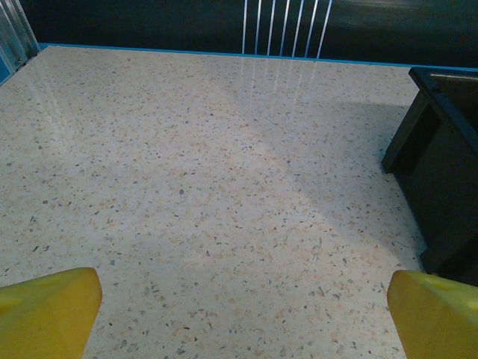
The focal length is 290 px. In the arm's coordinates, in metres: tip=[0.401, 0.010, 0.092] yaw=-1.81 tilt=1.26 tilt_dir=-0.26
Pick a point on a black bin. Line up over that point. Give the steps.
Black bin: at (430, 157)
Where the gripper would land: (232, 355)
Gap right in the picture ≈ 0.131 m
Gap up in the picture ≈ 0.110 m
Picture right, in the arm's axes = (cos(yaw), sin(yaw)) = (cos(-1.81), sin(-1.81)) = (-0.237, -0.972)
Picture up, in the arm's axes = (-sin(yaw), cos(yaw)) = (0.972, -0.237)
Move = gap right × picture right + gap up × picture up = 0.131 × (-0.237, -0.972) + 0.110 × (0.972, -0.237) = (0.076, -0.153) m
Target = tip + move = (0.401, 0.010) + (0.076, -0.153) = (0.477, -0.143) m
Length of the move = √(0.076² + (-0.153)²) = 0.171 m
Lined up before the move (within 0.02 m)? 0.171 ≥ 0.02, so no
